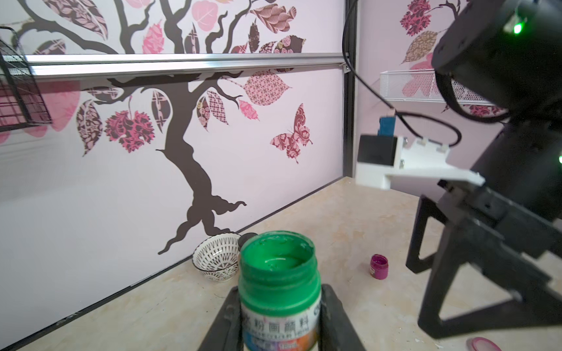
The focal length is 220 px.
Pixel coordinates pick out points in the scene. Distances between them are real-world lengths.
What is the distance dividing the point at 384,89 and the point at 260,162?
488 mm

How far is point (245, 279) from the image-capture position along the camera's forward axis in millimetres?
79

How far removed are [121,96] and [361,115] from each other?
30.07 inches

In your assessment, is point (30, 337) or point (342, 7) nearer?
point (30, 337)

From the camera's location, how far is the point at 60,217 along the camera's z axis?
408 mm

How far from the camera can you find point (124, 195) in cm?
46.7

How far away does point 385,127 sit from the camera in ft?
0.654

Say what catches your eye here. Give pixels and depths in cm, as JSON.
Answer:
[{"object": "green paint jar", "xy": [280, 279], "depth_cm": 7.3}]

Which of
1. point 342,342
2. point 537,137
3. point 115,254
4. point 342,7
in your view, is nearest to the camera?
point 342,342

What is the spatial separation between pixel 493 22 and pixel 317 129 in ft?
2.239

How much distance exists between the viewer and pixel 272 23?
23.73 inches

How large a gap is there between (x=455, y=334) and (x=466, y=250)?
6.0 cm

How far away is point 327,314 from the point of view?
77 millimetres

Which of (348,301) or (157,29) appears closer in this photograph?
(348,301)

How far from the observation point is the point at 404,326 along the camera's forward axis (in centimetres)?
35.3

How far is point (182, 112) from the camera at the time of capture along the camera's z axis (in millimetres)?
508

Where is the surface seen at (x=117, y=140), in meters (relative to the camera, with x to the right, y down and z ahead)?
(-0.333, -0.067, 0.441)

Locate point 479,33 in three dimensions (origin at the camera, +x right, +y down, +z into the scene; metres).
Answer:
(0.122, -0.082, 0.136)
